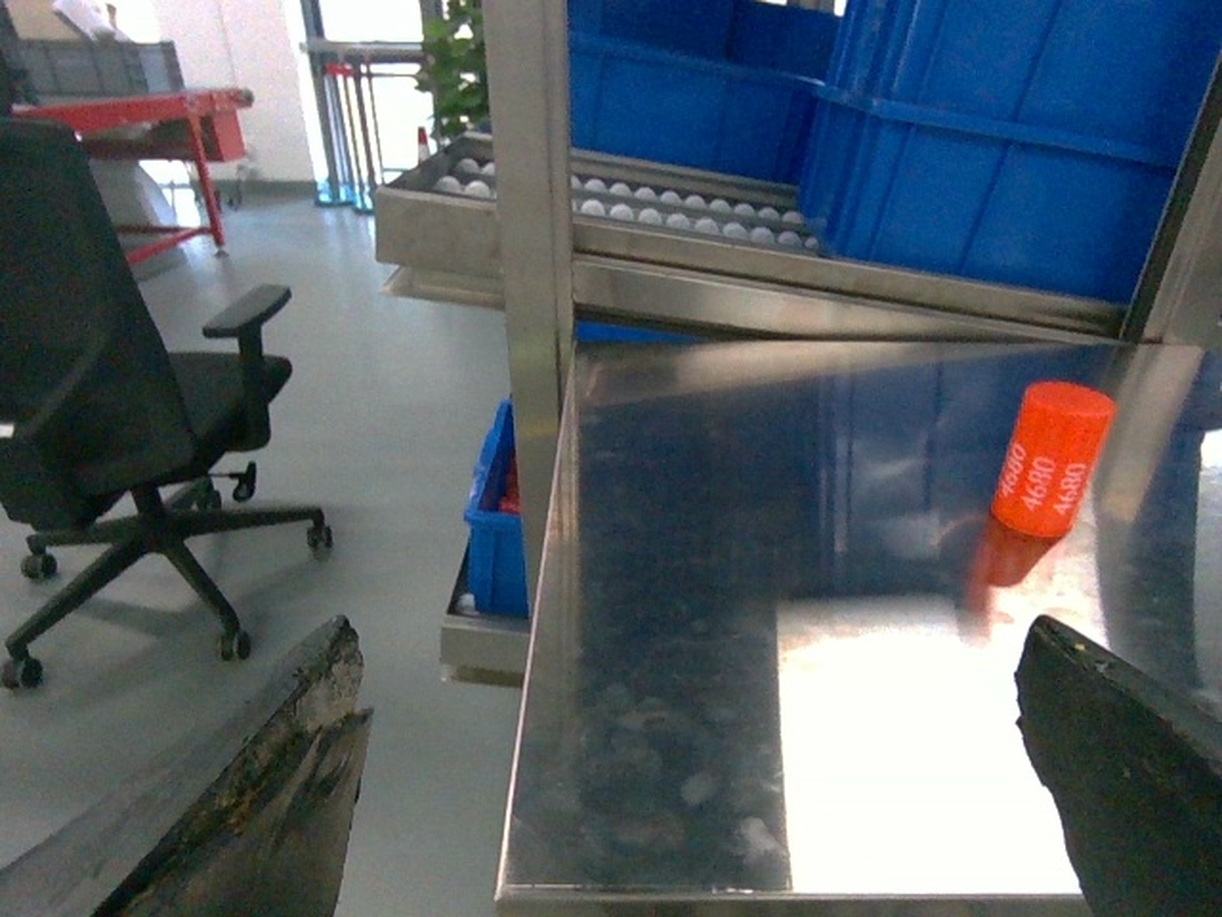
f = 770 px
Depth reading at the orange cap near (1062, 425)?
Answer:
~0.424 meters
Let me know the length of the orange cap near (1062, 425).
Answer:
~0.091 meters
